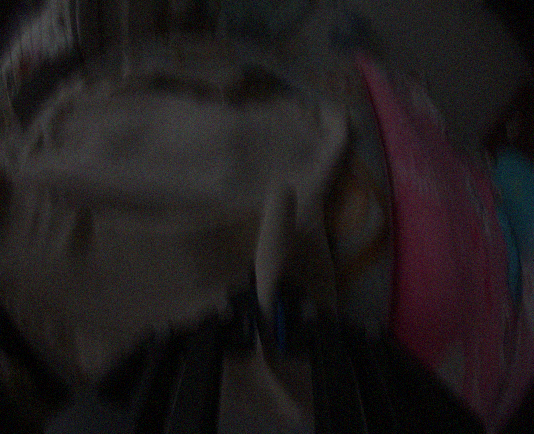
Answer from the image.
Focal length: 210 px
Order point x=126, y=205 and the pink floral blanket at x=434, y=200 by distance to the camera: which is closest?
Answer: Point x=126, y=205
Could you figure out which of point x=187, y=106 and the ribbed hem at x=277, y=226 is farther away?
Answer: Point x=187, y=106
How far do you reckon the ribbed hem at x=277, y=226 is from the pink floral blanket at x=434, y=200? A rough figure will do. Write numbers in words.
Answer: Ten inches
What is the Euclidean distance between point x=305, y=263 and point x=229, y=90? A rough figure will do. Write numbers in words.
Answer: Eight inches
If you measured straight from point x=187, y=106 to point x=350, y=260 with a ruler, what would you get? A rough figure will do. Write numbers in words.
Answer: Nine inches
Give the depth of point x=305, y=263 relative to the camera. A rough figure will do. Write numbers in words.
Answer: Five inches
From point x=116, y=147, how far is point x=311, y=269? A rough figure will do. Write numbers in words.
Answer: Eight inches
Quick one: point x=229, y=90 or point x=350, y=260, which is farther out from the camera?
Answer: Point x=229, y=90
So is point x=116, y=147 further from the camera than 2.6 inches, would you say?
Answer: Yes
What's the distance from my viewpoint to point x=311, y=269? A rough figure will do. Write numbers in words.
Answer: Five inches
